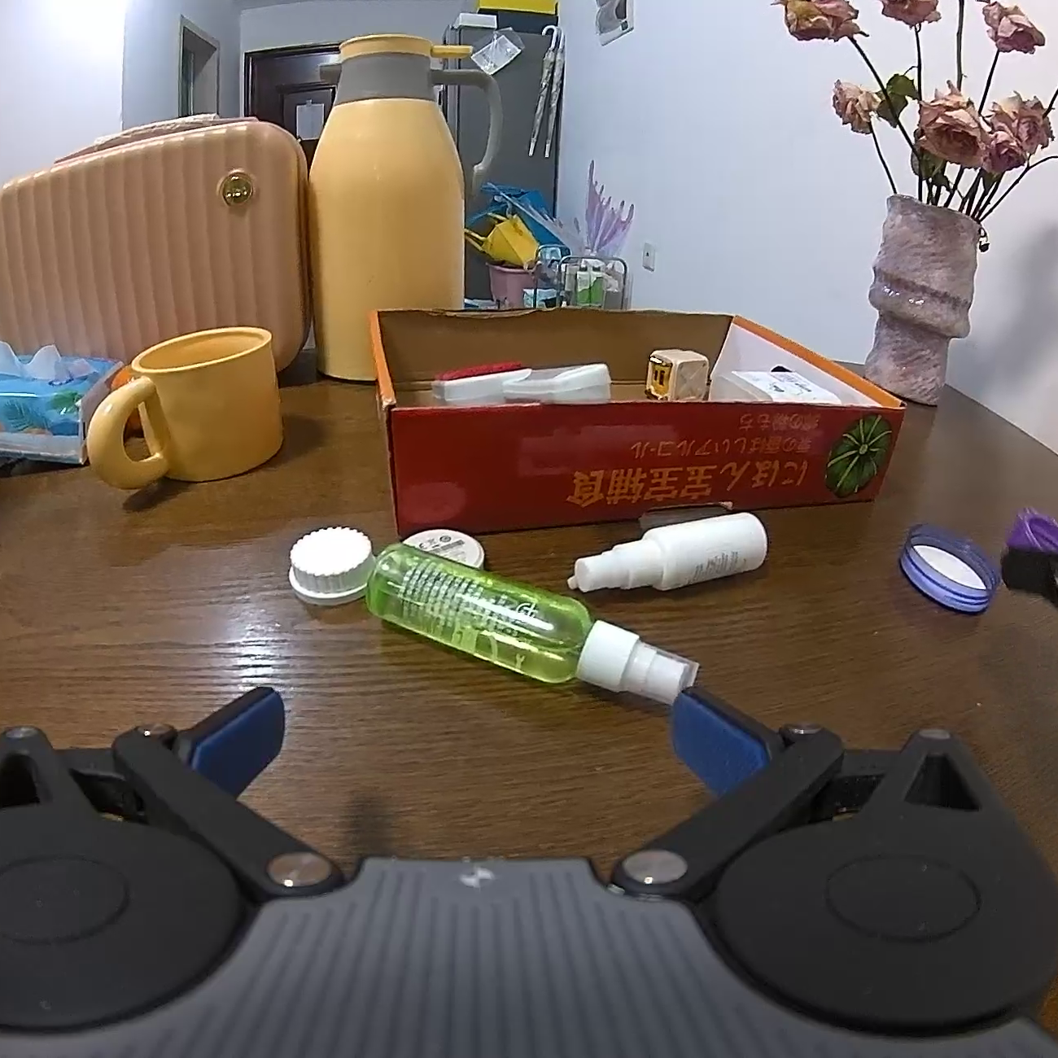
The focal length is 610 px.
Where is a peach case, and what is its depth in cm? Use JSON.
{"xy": [150, 254], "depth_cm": 41.2}
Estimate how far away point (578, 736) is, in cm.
20.7
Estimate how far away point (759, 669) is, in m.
0.233
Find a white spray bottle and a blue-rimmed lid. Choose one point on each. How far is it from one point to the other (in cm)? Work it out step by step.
White spray bottle: pixel (679, 553), depth ≈ 26.2 cm
Blue-rimmed lid: pixel (946, 564), depth ≈ 29.2 cm
Offset in the image plane ≈ 19.6 cm
Depth offset = 29.2 − 26.2 = 3.0 cm
Total distance = √(offset in the image plane² + depth offset²) = √(19.6² + 3.0²) = 19.8 cm
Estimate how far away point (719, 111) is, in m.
1.209
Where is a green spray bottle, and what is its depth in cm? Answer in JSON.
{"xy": [483, 611], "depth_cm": 22.1}
